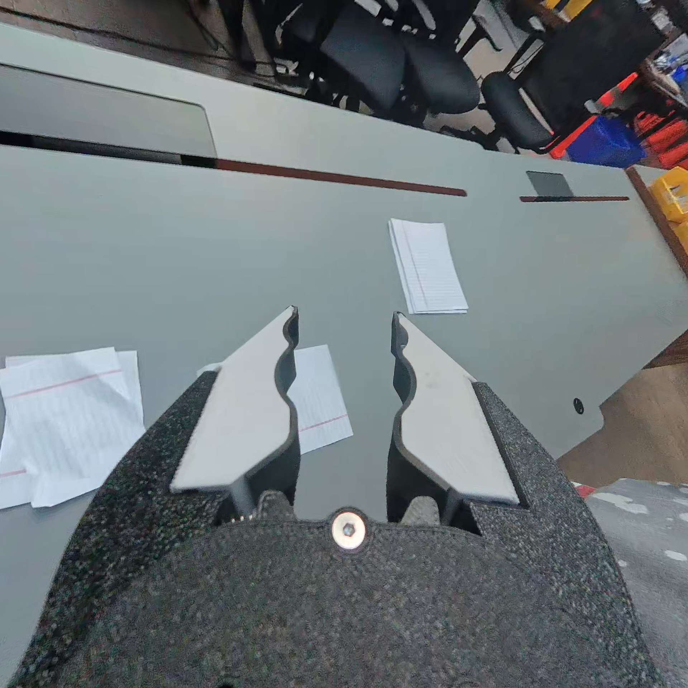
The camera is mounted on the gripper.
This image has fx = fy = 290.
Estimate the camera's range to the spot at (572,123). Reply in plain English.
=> The spot at (572,123) sits 169.5 cm from the camera.
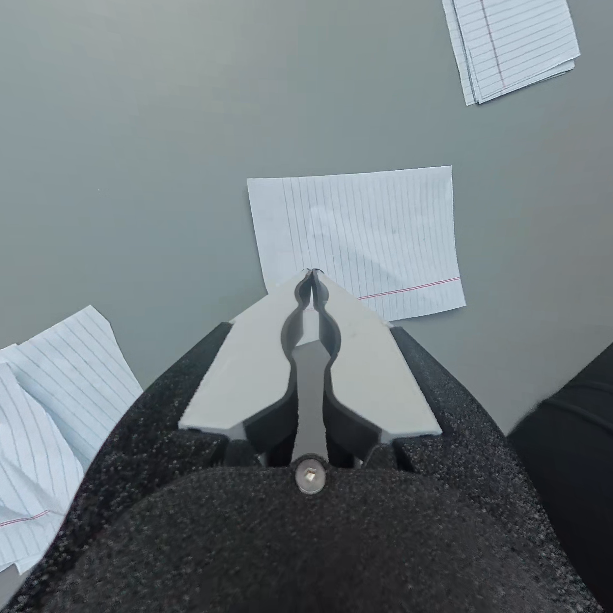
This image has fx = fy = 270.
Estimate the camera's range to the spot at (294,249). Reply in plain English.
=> The spot at (294,249) sits 21.1 cm from the camera.
